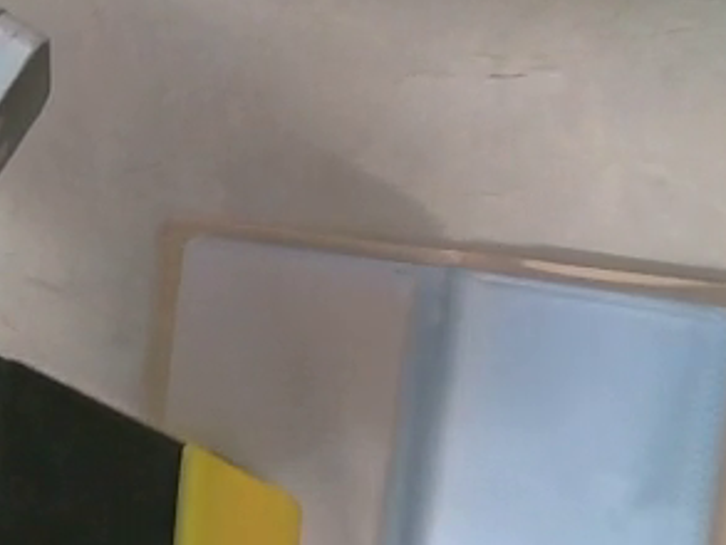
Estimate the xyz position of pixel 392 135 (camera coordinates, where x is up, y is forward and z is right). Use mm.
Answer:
(33, 239, 7)

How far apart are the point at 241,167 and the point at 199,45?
0.120 ft

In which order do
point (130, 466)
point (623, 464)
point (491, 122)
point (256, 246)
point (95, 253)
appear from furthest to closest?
point (95, 253) → point (256, 246) → point (491, 122) → point (623, 464) → point (130, 466)

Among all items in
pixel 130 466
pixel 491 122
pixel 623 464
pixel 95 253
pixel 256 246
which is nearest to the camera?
pixel 130 466

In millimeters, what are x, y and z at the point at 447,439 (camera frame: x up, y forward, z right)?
(-38, 222, 18)

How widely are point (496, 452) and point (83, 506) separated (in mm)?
98

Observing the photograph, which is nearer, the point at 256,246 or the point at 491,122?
the point at 491,122

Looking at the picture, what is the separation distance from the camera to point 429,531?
0.22m

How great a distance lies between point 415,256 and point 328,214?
26mm

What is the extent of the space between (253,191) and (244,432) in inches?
2.46

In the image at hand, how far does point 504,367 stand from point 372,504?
4.5 centimetres

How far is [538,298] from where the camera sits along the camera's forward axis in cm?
22.2

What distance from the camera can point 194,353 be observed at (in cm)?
25.6

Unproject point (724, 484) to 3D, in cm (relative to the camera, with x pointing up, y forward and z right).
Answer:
(-4.3, 20.6, 7.3)

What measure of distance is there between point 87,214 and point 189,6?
0.07m

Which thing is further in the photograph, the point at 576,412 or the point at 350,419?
the point at 350,419

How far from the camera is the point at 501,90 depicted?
0.23 metres

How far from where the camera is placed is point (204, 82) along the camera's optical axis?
0.26 metres

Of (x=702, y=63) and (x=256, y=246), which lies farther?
(x=256, y=246)

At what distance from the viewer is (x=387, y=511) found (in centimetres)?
22.8

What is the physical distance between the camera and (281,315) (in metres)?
0.24

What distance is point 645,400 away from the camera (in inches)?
8.18

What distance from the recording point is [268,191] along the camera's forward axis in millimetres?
253
